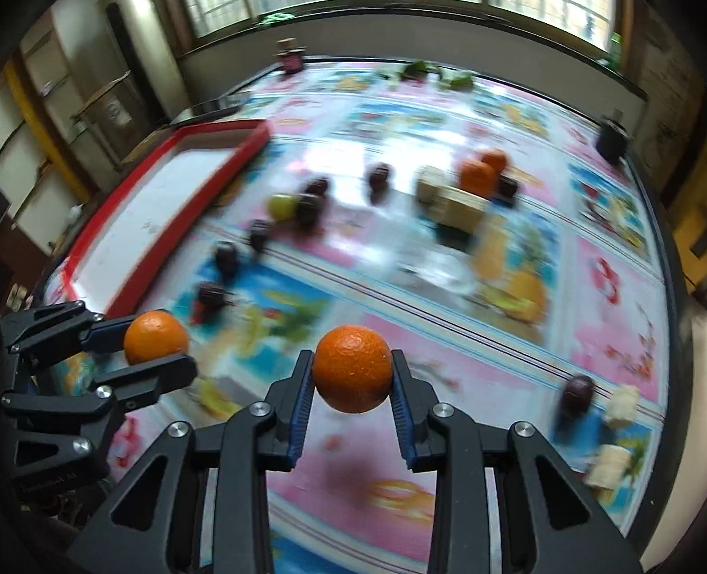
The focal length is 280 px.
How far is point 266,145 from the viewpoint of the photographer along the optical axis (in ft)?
0.972

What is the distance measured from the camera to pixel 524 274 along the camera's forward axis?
6.99 inches

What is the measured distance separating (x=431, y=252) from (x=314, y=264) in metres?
0.086

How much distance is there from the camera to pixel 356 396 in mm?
98

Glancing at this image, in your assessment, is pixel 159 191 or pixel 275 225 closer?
pixel 275 225

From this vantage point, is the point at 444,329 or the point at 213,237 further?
the point at 213,237

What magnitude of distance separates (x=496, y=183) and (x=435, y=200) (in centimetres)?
6.6

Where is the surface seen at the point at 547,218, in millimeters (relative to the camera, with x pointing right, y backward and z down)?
(178, -201, -64)

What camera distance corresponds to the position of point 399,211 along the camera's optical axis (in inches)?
8.54

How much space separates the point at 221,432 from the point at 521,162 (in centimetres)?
33.9

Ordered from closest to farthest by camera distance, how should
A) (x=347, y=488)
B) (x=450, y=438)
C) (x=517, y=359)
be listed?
(x=450, y=438)
(x=347, y=488)
(x=517, y=359)

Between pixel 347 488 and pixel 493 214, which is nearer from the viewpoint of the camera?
pixel 347 488

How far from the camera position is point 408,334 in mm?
167

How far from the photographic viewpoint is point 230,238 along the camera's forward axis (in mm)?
224

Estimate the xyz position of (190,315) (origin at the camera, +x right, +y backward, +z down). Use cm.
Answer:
(-12.8, -19.0, 2.2)

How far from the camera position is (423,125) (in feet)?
0.935

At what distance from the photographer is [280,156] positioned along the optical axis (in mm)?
278

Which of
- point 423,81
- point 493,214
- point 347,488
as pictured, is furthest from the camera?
point 423,81

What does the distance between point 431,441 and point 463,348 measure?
0.100 metres

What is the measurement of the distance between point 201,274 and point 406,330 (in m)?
0.171

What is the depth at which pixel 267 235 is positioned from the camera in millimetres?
206

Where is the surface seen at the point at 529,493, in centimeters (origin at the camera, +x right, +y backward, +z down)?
(4.3, -4.2, 5.0)

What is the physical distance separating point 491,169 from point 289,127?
10.16 inches
